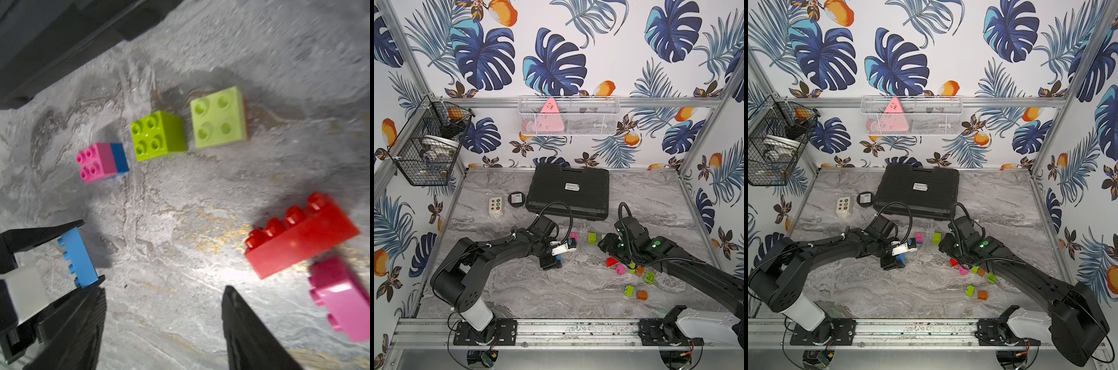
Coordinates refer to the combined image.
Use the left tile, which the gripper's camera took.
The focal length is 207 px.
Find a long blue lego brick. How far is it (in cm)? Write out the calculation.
Position in the image: (77, 257)
Edges: (66, 232), (88, 285)
Size in pixels = √((88 - 66)² + (285 - 232)²) = 57 px
True size ≈ 6.4 cm
Depth = focal length × true size / size in pixels = 207 × 6.4 / 57 = 23.2 cm
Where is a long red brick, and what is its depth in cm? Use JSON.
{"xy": [300, 235], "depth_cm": 12.6}
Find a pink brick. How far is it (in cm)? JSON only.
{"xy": [349, 304], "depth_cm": 11.8}
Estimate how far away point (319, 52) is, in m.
0.14
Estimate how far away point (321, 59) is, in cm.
13.6
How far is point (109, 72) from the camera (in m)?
0.23
